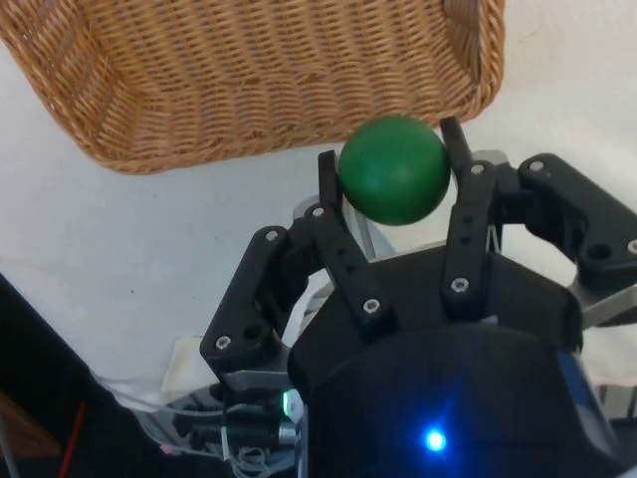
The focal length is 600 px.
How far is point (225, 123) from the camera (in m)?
0.44
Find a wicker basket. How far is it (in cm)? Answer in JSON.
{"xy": [160, 85], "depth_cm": 44.7}
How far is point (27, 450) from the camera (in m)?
0.99
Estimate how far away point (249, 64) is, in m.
0.43
